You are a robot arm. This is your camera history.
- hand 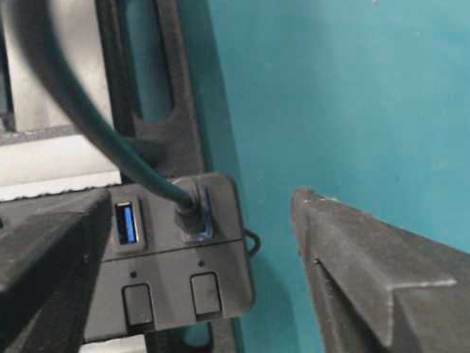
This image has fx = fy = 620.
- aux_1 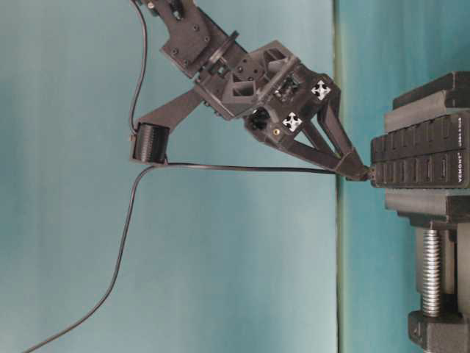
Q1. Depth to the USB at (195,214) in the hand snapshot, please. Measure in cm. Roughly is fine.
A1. 16

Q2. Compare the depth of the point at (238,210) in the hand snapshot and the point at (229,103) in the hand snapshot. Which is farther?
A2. point at (229,103) in the hand snapshot

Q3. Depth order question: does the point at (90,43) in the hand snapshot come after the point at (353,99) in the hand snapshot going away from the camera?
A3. No.

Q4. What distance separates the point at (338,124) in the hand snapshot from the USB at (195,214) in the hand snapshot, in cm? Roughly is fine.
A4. 11

